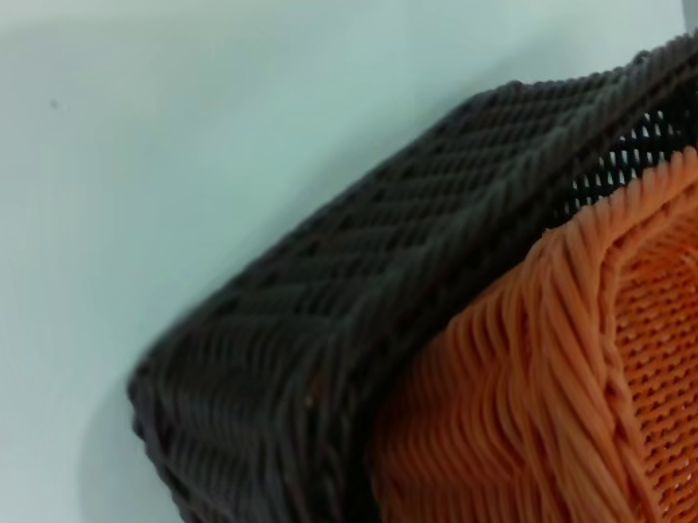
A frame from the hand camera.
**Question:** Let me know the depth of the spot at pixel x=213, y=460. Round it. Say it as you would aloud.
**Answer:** twenty-two centimetres

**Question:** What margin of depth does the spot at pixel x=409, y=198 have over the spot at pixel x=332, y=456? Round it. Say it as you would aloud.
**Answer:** nine centimetres

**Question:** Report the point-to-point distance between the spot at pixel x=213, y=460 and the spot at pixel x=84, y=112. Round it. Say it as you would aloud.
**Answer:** ten centimetres

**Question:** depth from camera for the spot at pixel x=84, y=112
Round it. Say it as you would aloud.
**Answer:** twenty-three centimetres

